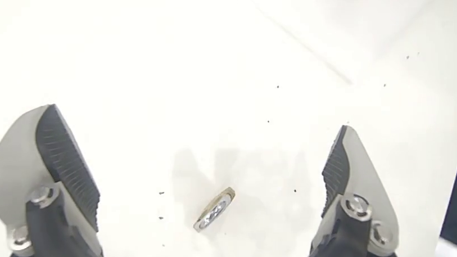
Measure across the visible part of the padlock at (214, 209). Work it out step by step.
Real span ≈ 5.0 cm
Edge pixels: (195, 229), (233, 190)
Apparent span = √((233 - 195)² + (229 - 190)²) = 54 px
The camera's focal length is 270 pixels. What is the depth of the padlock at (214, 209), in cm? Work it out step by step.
Distance = focal length × real span / apparent span = 270 × 5.0 / 54 = 25.0 cm
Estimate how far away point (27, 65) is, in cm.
30.2
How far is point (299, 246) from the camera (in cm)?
24.6
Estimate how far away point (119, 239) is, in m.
0.258
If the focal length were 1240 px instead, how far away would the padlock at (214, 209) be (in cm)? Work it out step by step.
Distance = focal length × real span / apparent span = 1240 × 5.0 / 54 = 114.8 cm
